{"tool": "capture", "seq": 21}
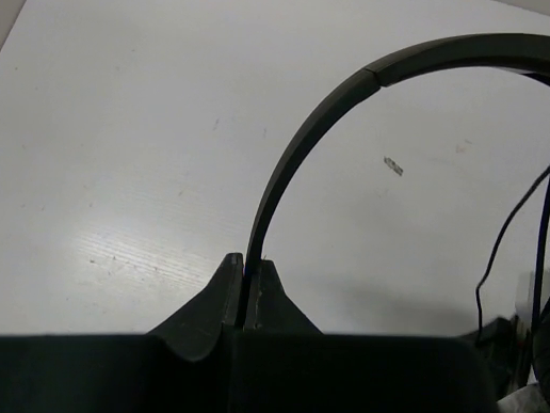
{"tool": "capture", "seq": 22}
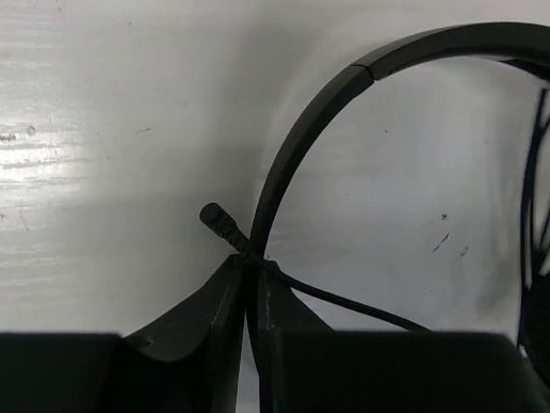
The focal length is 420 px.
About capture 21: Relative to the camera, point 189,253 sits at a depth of 49.9 centimeters.
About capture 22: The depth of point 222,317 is 9.1 centimeters.
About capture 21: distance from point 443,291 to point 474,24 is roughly 40.2 centimeters
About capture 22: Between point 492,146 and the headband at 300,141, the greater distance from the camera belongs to point 492,146.
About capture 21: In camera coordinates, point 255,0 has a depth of 60.4 centimeters.
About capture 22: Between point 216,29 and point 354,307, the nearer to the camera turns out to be point 216,29.
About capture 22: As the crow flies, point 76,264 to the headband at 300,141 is 8.0 centimeters.
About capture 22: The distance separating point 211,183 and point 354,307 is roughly 7.8 centimeters.
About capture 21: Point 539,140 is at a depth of 58.6 centimeters.
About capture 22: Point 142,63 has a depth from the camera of 12.6 centimeters.
